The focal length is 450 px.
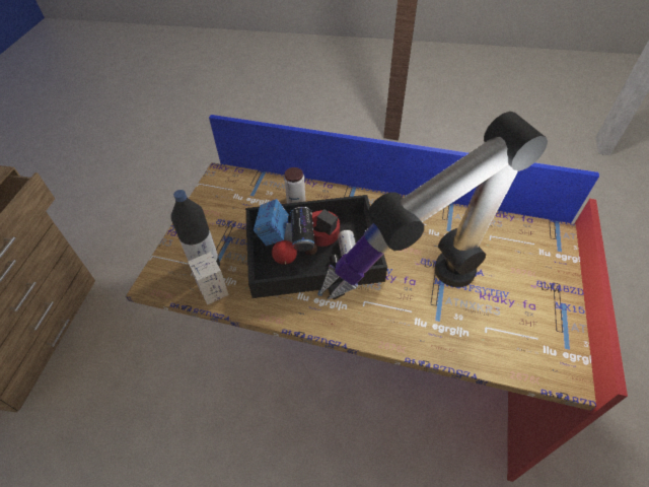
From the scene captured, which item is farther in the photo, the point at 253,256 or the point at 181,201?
the point at 253,256

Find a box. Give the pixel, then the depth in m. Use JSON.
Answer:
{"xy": [208, 278], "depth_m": 1.238}

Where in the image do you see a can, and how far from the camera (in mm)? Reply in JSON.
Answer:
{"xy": [302, 228], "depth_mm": 1339}

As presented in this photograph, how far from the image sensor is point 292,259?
53.85 inches

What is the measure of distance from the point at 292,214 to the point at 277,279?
0.709ft

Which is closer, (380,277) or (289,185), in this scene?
(380,277)

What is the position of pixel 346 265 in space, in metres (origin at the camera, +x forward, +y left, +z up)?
(1.073, -0.052, -0.052)

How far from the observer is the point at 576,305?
129.3 cm

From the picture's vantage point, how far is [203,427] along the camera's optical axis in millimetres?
1819

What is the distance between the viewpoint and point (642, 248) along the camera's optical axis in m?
2.360

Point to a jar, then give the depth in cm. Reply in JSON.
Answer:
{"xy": [294, 185], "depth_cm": 147.7}

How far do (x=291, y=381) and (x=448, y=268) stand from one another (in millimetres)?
944

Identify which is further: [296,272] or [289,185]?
[289,185]

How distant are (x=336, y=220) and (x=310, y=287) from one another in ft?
0.725

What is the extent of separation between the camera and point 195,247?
1.269m

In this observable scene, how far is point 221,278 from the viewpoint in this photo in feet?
4.158

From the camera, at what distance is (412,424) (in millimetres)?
1812

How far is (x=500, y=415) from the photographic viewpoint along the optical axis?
182.9cm

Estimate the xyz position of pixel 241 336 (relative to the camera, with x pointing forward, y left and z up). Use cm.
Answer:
(207.6, 38.0, -42.7)

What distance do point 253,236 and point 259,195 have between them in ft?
0.643
